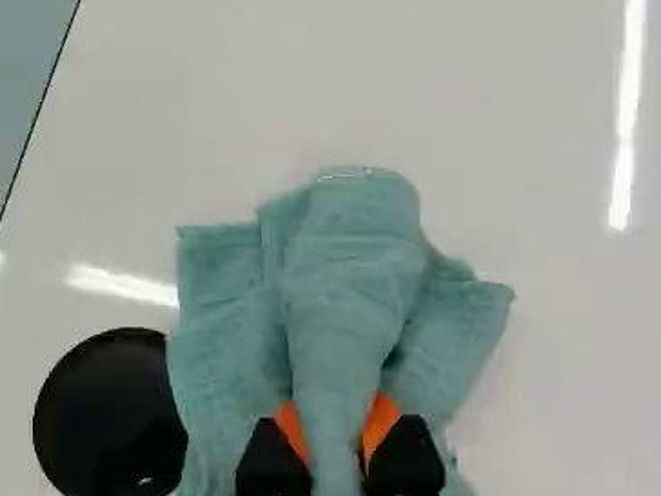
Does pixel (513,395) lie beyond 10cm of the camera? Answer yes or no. Yes
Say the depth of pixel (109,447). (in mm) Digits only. 198
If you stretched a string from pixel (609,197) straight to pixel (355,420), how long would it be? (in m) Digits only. 0.210
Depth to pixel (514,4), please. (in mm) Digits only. 305
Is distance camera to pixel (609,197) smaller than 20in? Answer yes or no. Yes
